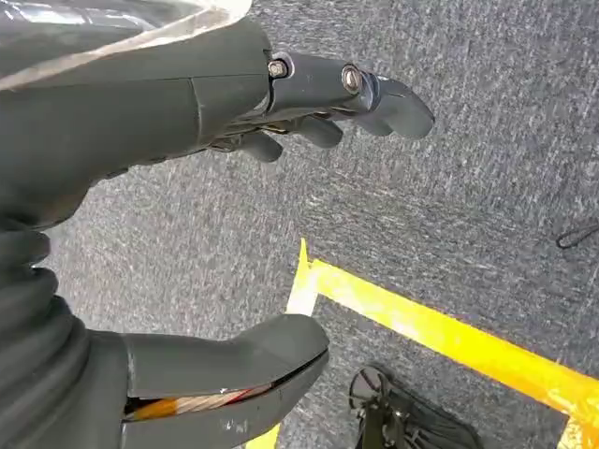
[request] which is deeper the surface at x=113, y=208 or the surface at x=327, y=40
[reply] The surface at x=113, y=208
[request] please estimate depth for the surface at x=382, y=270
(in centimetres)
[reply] 65.3 cm
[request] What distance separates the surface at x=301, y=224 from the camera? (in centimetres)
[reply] 75.8 cm
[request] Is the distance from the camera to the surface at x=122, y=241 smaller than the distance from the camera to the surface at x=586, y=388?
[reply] No
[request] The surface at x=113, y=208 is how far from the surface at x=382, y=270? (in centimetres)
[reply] 85.4 cm
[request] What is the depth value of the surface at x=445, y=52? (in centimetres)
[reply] 59.1 cm
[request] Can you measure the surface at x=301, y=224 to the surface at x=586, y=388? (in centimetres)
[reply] 50.1 cm
